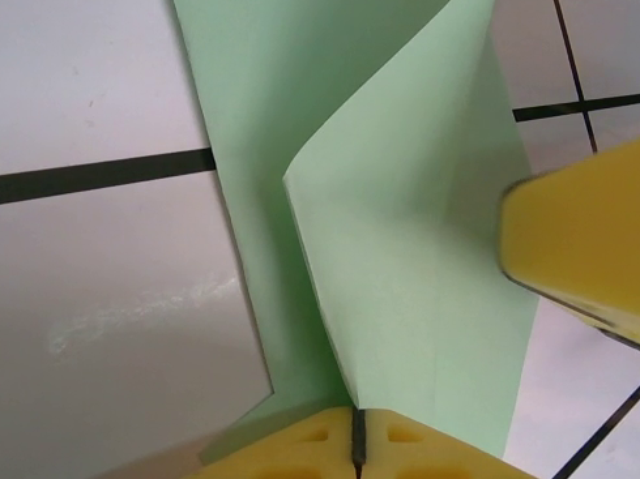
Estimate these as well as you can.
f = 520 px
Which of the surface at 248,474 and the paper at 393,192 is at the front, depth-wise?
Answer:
The surface at 248,474.
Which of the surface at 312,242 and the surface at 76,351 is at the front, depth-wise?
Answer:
The surface at 76,351.
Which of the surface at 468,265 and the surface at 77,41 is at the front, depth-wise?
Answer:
The surface at 77,41.
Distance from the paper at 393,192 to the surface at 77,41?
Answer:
About 65 millimetres.
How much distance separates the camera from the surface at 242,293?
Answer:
About 91 millimetres.
